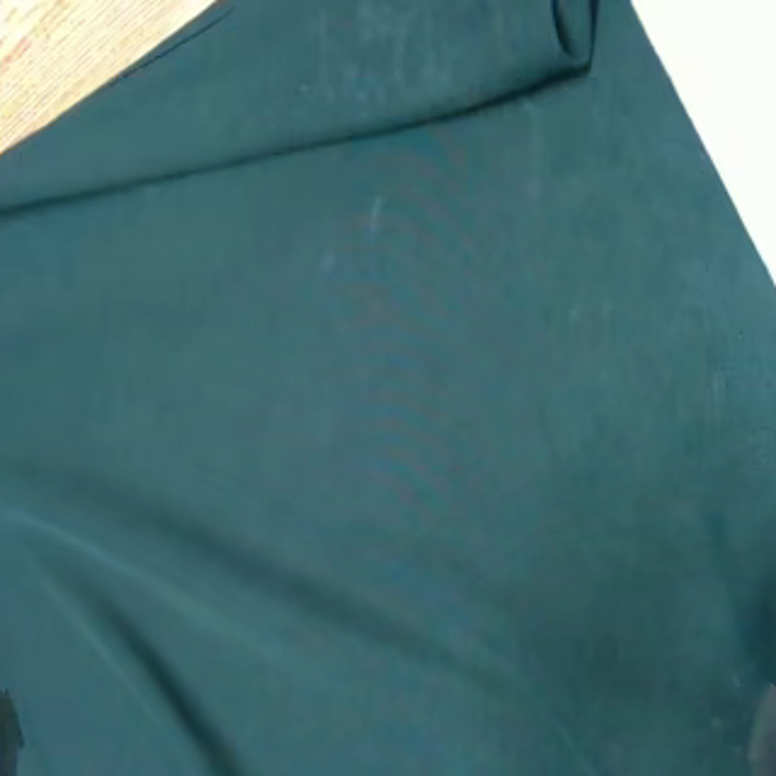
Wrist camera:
How far does the hand have to reach forward to get level with the black cloth seen at (328, 459)? In mm, please. Return JSON. Answer: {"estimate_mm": 183}
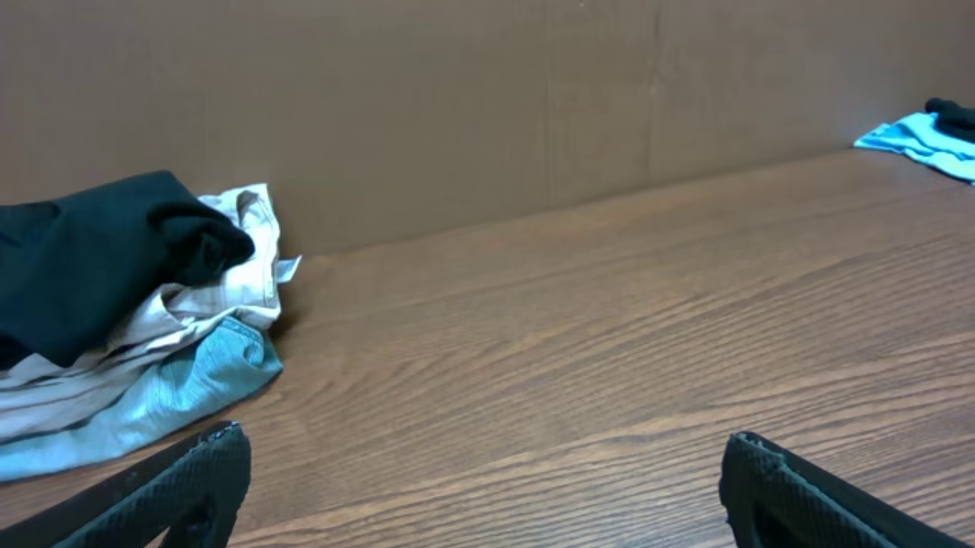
How far does the hand have to reach forward to get level with the blue cloth seen at (218, 370)? In mm, please. Return JSON. Answer: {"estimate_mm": 217}
